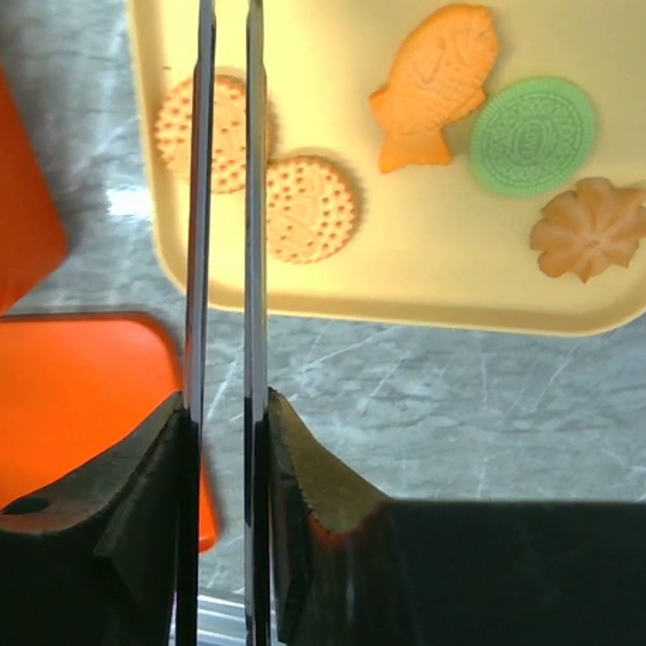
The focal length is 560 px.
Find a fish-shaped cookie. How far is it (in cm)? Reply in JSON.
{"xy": [444, 60], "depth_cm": 19.5}
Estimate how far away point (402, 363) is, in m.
0.284
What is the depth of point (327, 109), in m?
0.226
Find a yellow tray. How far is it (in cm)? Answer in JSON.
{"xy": [438, 255], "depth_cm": 24.8}
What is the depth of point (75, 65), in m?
0.242
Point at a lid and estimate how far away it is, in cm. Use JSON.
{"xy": [27, 396], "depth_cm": 35.2}
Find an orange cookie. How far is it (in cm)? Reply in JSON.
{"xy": [313, 211], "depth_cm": 23.9}
